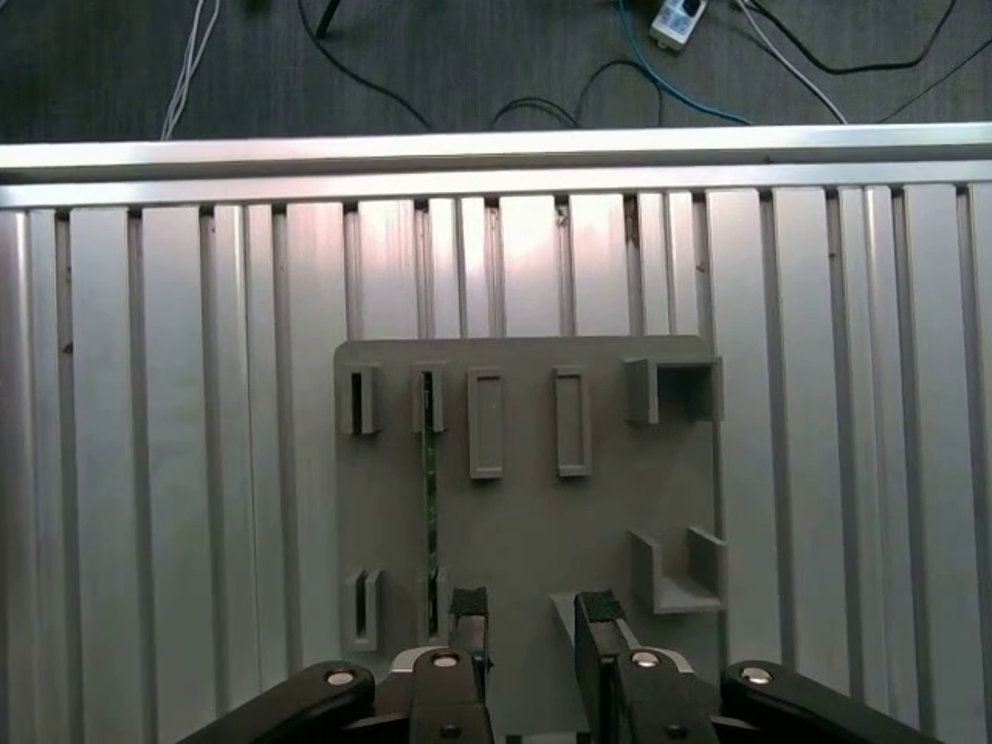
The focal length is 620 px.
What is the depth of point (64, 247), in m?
0.342
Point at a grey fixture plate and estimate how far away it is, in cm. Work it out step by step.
Position in the image: (569, 479)
Edge pixels: (339, 539), (715, 533)
Apparent size = √((715 - 339)² + (539 - 533)²) = 376 px
Real size ≈ 20.6 cm
Distance = focal length × real size / apparent size = 620 × 20.6 / 376 = 34.0 cm
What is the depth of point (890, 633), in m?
0.349
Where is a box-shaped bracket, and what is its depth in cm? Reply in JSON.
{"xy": [701, 589], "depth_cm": 31.6}
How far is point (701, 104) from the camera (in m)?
1.220
